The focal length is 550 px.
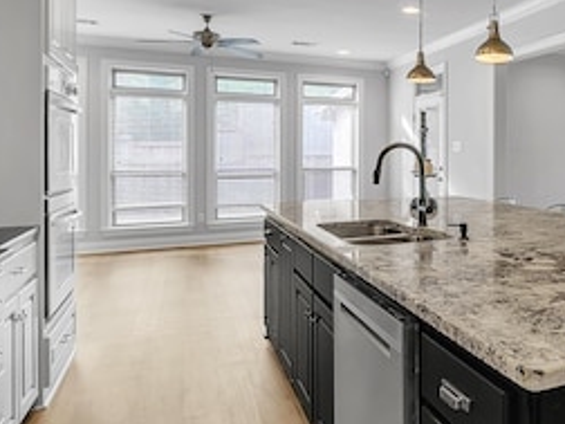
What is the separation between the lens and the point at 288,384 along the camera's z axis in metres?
3.36

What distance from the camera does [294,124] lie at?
8.56m

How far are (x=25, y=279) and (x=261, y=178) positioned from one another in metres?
5.80

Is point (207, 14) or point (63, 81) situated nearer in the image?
point (63, 81)

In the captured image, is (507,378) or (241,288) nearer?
(507,378)

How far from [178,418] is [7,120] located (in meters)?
1.65

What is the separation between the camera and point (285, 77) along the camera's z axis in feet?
27.7

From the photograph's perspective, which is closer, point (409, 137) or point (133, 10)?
point (133, 10)

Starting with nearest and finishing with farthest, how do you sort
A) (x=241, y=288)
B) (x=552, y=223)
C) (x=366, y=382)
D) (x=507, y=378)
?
(x=507, y=378) → (x=366, y=382) → (x=552, y=223) → (x=241, y=288)

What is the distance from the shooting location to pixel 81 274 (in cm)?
691

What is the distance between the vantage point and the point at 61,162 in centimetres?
350

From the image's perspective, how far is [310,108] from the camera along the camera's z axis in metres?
8.65

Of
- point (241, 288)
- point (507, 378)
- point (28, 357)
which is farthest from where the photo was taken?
point (241, 288)

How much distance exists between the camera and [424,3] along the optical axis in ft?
16.7

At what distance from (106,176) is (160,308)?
11.0ft

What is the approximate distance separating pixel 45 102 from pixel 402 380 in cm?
243

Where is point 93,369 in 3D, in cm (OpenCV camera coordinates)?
(-102, 91, 393)

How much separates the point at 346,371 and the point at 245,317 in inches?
116

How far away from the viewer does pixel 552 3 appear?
174 inches

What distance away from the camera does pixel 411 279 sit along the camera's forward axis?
1564 mm

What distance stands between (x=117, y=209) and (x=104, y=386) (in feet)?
16.1

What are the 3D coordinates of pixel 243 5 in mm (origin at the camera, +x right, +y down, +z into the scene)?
(-338, -2071, 5701)

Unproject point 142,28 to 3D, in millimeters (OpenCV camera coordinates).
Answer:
(-1522, -2191, 7081)
